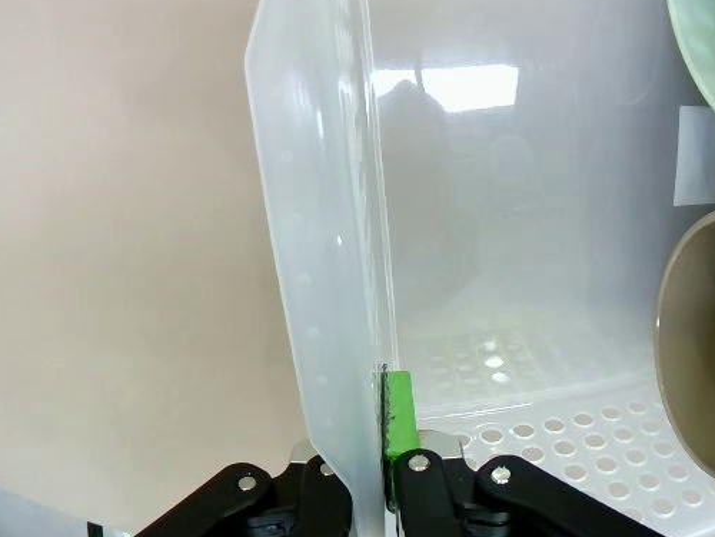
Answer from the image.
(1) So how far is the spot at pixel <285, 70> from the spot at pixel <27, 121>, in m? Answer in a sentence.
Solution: The straight-line distance between the spot at pixel <285, 70> and the spot at pixel <27, 121> is 0.208 metres.
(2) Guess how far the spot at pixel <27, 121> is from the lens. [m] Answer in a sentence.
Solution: Looking through the camera, the spot at pixel <27, 121> is about 0.209 metres away.
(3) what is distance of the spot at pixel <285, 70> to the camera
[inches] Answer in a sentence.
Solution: The z-distance from the camera to the spot at pixel <285, 70> is 2.8 inches.
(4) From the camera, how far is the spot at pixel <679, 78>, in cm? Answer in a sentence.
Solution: In camera coordinates, the spot at pixel <679, 78> has a depth of 18.1 centimetres.
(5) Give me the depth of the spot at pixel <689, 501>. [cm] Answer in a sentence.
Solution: The spot at pixel <689, 501> has a depth from the camera of 16.3 centimetres.
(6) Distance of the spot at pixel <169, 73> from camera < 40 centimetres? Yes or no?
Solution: Yes.
